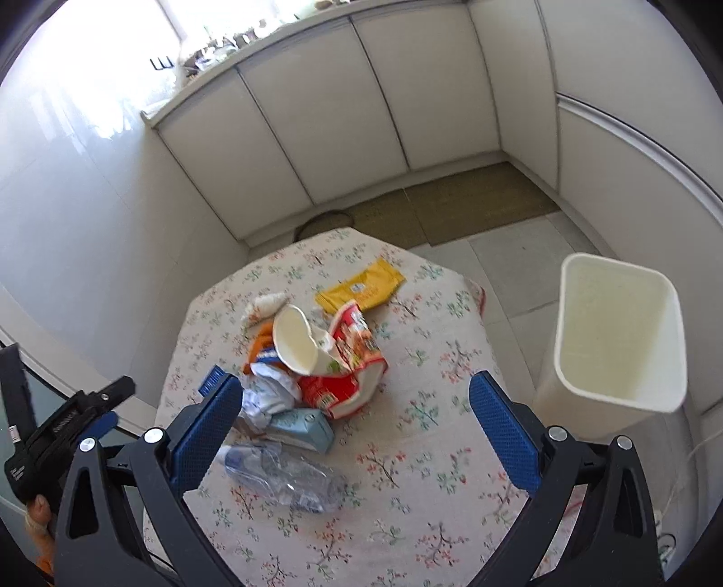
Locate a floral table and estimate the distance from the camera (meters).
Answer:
[420, 456], 0.259 meters

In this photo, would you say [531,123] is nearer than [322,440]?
No

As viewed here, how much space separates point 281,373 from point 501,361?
1.519ft

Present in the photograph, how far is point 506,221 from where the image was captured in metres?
0.769

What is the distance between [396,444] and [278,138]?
0.980 m

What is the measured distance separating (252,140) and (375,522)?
1.083m

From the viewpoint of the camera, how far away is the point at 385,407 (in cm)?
31.1

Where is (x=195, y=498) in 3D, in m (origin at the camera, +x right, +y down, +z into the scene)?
(-0.252, 0.313, 0.297)

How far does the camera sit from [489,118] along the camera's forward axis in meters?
0.798

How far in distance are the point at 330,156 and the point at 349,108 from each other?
197mm

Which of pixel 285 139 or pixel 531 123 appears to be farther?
pixel 285 139

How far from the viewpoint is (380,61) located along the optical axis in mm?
657

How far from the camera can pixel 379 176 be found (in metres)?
1.000

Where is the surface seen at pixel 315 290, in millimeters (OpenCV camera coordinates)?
(-70, -15, 477)

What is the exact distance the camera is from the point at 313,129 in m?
0.836

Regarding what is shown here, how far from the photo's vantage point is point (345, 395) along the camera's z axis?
0.967 feet

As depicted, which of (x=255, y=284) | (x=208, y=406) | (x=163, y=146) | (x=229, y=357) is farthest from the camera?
(x=163, y=146)

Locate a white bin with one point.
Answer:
[619,334]

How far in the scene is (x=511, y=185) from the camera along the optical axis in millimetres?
861
